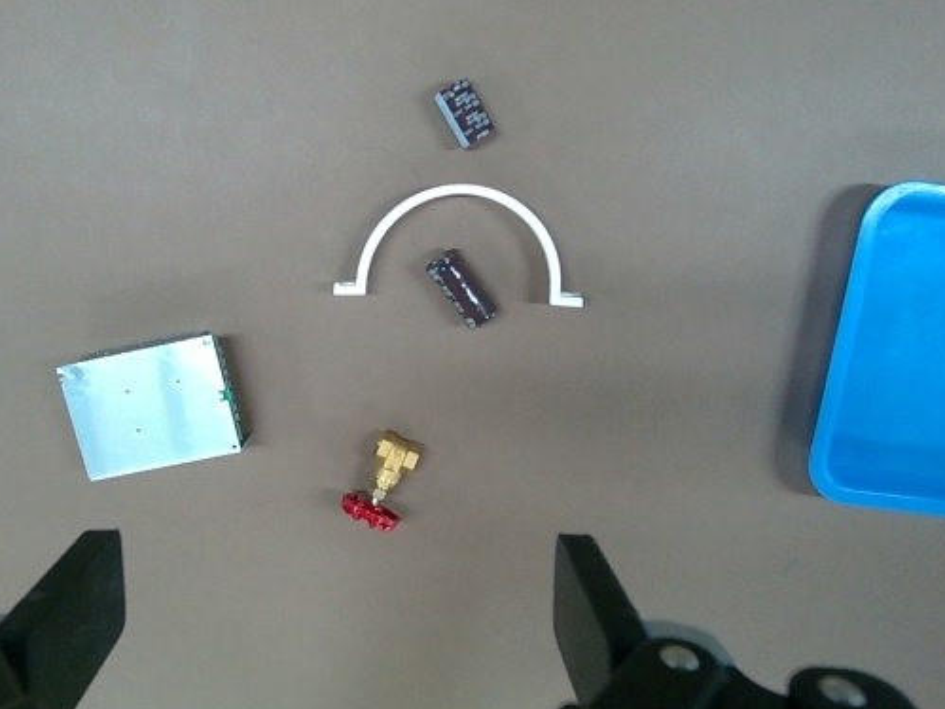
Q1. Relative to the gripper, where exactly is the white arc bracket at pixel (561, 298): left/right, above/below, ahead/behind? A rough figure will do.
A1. right by 0.15 meters, up by 0.02 meters and forward by 0.42 meters

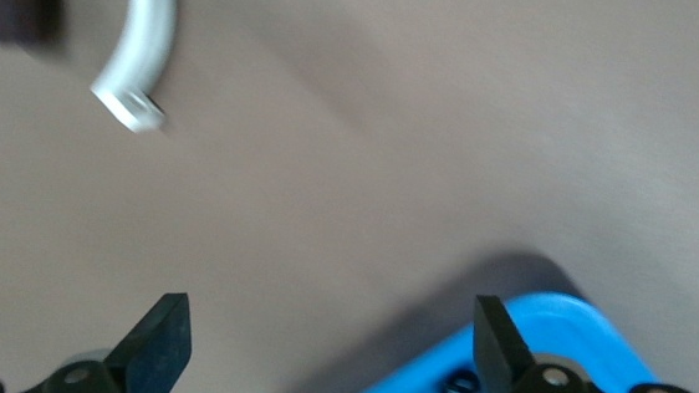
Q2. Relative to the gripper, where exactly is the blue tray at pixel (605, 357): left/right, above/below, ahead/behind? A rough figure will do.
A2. right by 0.15 meters, down by 0.07 meters and forward by 0.11 meters

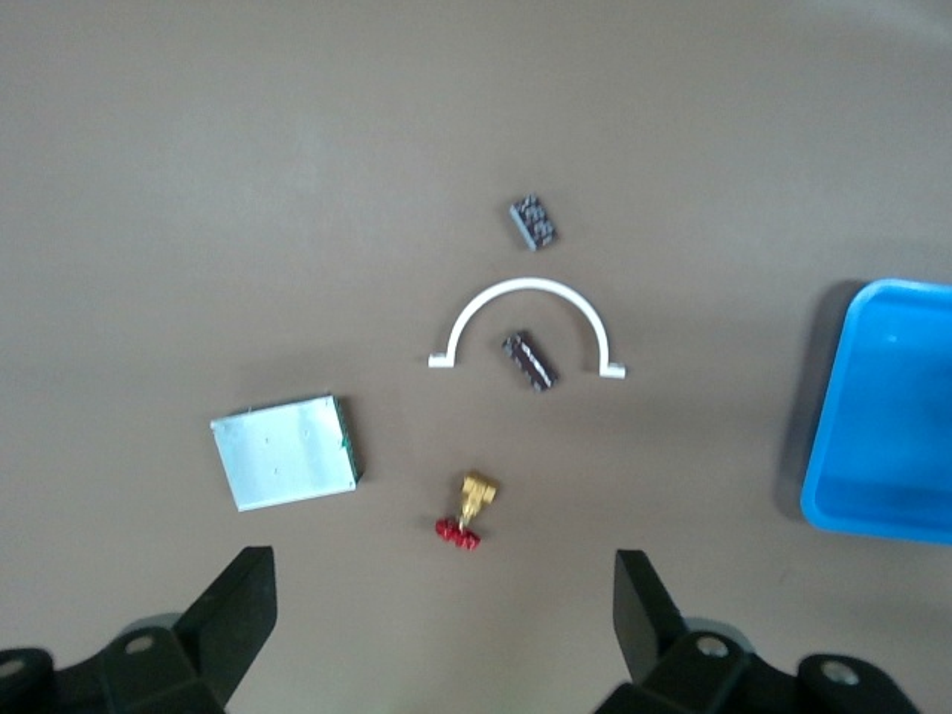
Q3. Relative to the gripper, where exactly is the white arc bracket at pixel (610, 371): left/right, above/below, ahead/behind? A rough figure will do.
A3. right by 0.14 meters, up by 0.02 meters and forward by 0.42 meters

